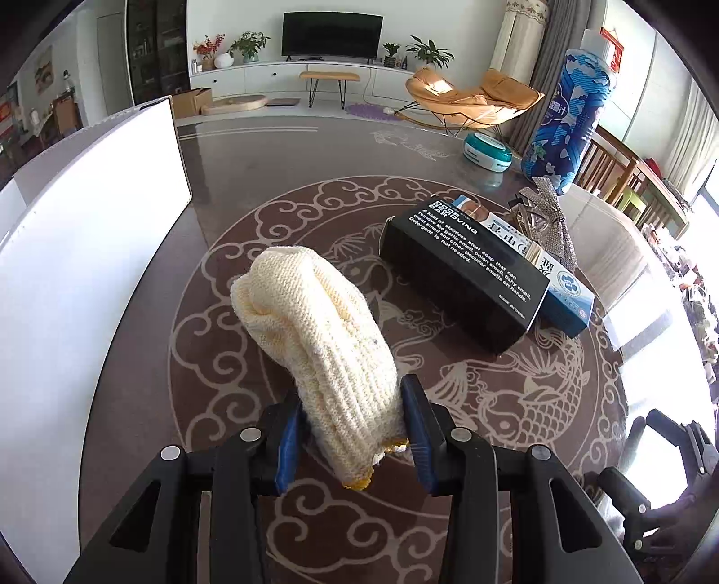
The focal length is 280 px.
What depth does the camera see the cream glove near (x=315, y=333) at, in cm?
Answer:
10.0 centimetres, roughly.
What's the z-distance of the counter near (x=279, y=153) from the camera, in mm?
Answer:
I'd estimate 266 millimetres.
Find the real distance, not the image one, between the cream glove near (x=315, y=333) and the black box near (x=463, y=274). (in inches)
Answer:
3.4 inches or so.
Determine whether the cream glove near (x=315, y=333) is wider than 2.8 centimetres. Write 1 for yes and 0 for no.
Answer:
1
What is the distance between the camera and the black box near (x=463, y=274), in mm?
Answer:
About 139 millimetres from the camera.
